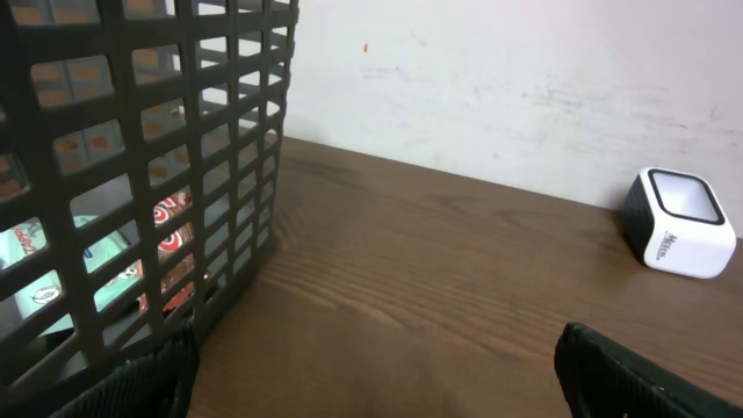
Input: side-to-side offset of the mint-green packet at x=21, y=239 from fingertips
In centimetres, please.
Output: 26.0cm left
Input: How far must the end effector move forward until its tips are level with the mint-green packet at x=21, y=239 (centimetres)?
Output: Roughly 16.6cm
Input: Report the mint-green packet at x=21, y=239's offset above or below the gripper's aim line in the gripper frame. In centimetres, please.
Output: 6.9cm down
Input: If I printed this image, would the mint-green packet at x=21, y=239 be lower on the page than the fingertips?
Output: No
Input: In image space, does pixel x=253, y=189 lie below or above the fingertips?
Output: Above
